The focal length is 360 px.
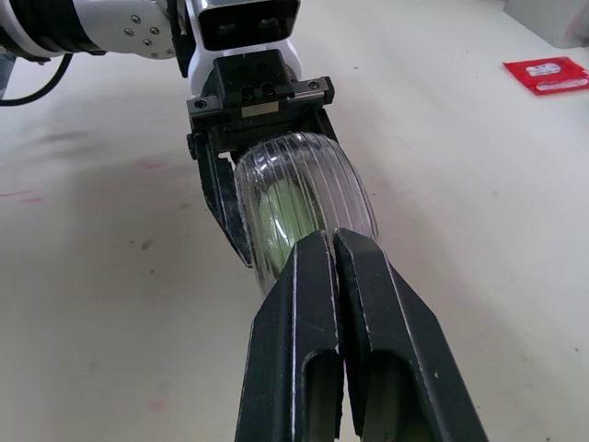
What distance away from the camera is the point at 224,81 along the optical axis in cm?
16.7

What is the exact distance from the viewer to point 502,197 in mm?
261

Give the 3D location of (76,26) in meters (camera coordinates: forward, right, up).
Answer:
(0.216, -0.133, 0.119)

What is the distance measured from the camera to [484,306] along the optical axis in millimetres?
207

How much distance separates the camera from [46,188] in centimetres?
27.8

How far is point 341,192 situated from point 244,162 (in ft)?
0.135

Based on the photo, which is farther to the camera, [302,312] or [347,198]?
[347,198]

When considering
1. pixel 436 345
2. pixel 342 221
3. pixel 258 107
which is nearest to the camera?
pixel 436 345

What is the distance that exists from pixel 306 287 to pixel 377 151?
0.247 metres

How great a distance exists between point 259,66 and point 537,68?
0.353 meters

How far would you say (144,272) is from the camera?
0.743 feet

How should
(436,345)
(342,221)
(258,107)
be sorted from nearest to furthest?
(436,345) < (342,221) < (258,107)

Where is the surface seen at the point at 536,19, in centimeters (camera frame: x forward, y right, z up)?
(42.9, 29.6, 24.5)

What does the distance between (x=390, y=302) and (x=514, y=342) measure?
0.172 meters

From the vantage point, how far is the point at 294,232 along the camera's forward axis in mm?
117

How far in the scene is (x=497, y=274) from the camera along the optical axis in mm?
220

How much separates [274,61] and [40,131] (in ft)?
0.895

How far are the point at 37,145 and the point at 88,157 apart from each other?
56 millimetres

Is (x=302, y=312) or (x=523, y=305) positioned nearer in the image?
(x=302, y=312)

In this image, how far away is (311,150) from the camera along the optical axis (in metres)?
0.132

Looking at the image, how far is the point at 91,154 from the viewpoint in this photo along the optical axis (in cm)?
30.3

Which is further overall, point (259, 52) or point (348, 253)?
point (259, 52)

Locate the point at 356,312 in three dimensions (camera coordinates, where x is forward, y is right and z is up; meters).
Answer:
(0.065, 0.011, -0.017)
